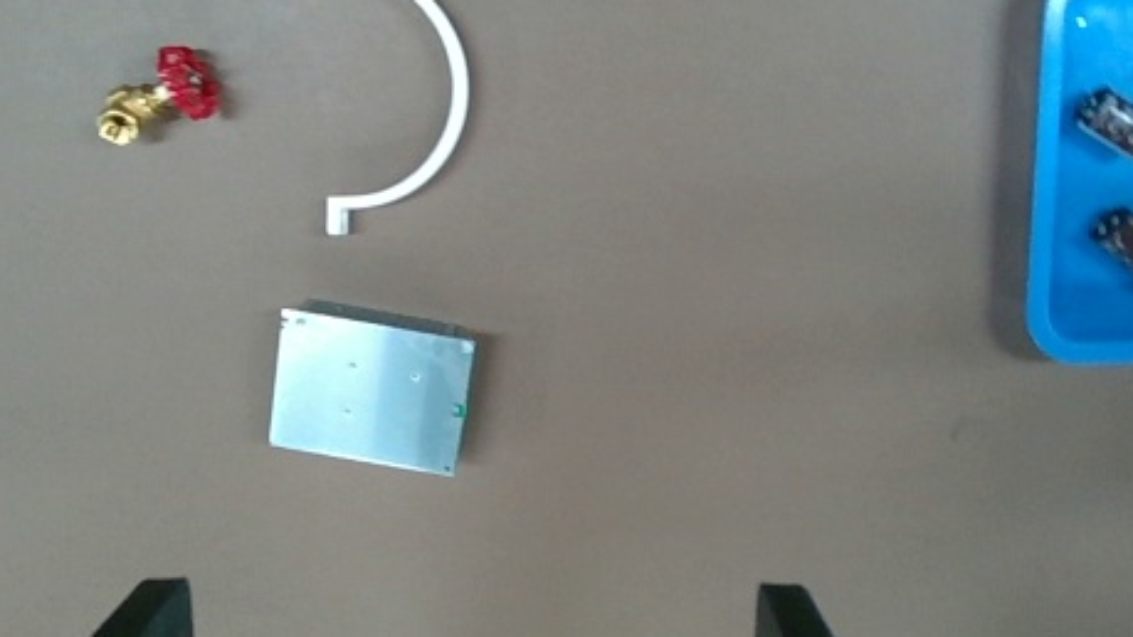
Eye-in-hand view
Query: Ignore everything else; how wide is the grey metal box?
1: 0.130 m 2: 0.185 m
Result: 1
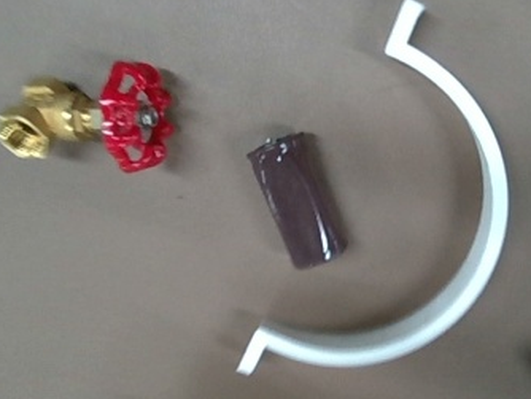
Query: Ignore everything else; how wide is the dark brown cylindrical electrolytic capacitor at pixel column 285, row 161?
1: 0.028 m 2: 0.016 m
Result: 1
